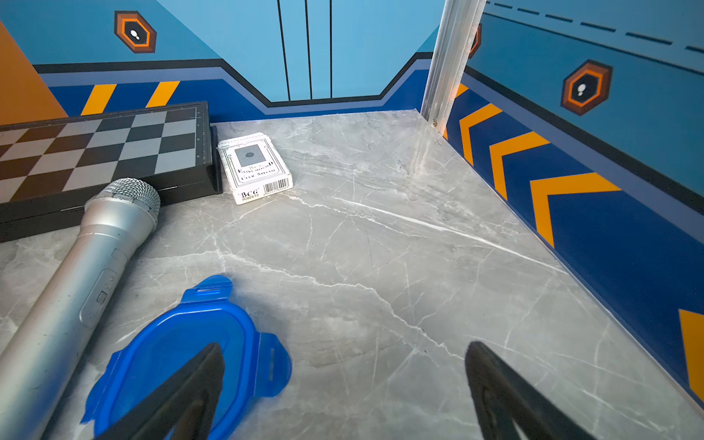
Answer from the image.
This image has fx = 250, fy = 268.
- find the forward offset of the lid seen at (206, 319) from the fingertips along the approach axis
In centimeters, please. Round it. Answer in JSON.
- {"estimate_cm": 6}
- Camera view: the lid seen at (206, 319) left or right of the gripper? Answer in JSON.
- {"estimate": "left"}
